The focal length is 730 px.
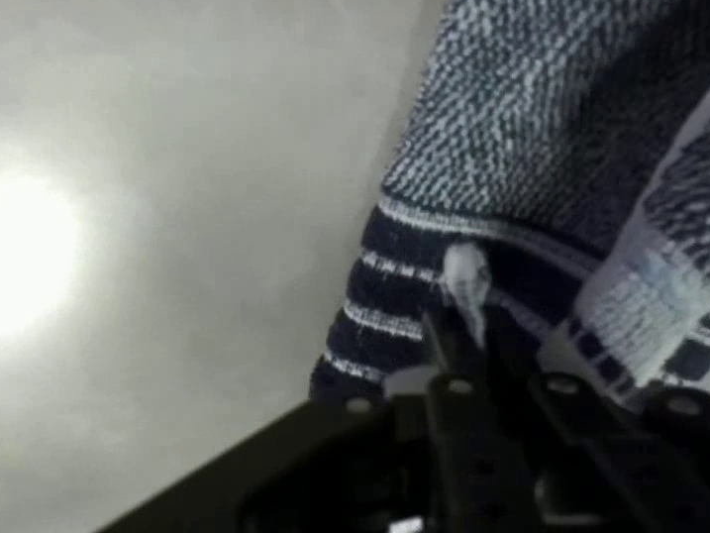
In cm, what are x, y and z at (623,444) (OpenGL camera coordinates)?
(3.8, -2.5, -10.3)

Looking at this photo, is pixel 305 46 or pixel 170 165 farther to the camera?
pixel 170 165

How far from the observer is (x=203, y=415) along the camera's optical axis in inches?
11.55

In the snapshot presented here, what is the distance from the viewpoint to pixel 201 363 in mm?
279

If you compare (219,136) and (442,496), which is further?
(219,136)

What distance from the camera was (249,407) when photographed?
0.954ft

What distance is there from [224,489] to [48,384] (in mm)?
216

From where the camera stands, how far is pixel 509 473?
9.7cm

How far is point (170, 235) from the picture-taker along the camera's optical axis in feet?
0.81

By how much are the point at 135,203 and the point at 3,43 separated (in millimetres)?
61

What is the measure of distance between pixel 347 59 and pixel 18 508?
254 millimetres

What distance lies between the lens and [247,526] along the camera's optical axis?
94 mm

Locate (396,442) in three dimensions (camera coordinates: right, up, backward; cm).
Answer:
(0.7, -2.9, -12.1)

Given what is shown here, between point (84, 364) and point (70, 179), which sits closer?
point (70, 179)

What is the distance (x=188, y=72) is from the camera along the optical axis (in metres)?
0.22

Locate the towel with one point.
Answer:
(550, 143)

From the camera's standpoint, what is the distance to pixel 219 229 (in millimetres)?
247

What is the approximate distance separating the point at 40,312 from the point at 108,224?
5.0 cm
